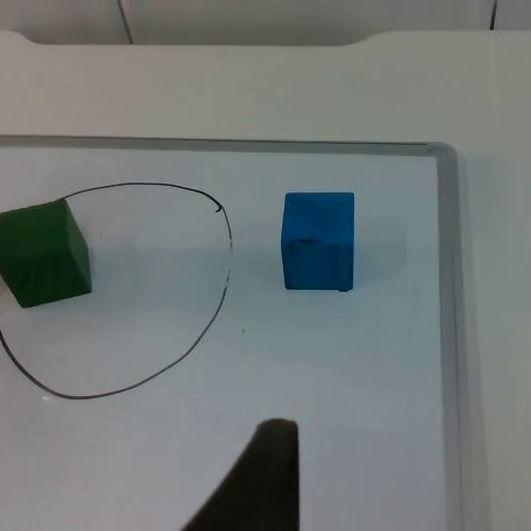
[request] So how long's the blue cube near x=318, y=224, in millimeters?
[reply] 68 millimeters
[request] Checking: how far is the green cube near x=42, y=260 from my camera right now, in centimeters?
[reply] 45.3 centimeters
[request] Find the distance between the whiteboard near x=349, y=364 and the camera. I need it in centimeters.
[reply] 44.2 centimeters
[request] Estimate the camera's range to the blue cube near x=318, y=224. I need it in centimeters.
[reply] 45.7 centimeters
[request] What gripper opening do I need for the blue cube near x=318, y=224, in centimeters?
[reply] 4.8 centimeters
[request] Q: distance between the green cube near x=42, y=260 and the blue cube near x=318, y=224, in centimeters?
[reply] 18.5 centimeters
